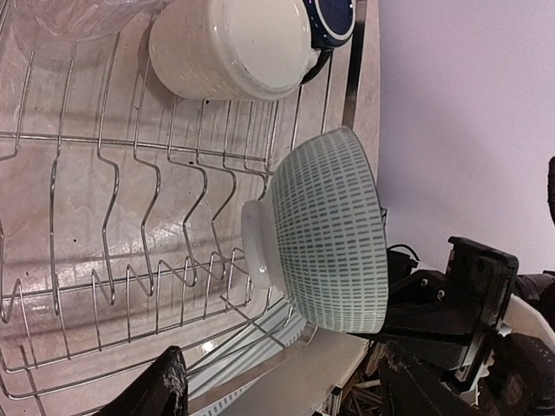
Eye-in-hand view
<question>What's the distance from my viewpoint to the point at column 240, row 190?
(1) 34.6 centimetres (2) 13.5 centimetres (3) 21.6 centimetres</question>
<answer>1</answer>
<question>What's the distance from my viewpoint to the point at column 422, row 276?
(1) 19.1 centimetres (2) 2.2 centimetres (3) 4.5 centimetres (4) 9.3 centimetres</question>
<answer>1</answer>
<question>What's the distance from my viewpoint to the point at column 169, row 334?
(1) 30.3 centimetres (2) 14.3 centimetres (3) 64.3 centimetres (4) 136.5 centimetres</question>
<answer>1</answer>
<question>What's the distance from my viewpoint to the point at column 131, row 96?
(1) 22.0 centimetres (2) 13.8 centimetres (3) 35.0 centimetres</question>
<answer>1</answer>
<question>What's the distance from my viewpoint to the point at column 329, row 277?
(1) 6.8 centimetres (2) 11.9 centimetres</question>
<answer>2</answer>
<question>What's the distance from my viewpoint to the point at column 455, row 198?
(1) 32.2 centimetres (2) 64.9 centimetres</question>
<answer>2</answer>
